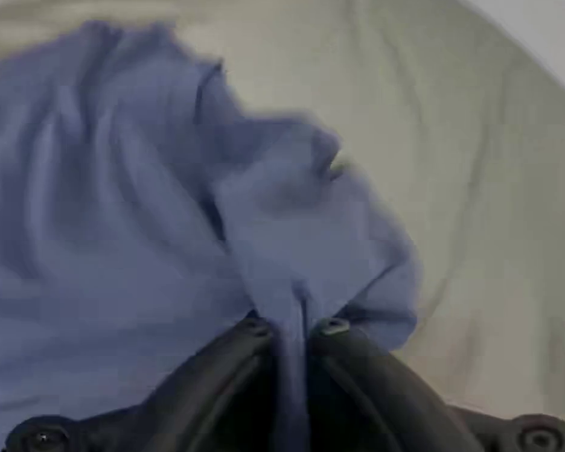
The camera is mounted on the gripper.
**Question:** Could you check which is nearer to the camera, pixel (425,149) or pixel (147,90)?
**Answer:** Pixel (147,90).

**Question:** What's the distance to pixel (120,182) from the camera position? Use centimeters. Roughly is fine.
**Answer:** 19 cm.

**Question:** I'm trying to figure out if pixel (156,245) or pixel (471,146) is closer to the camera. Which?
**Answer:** Pixel (156,245).

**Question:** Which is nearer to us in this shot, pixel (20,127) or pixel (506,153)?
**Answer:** Pixel (20,127).

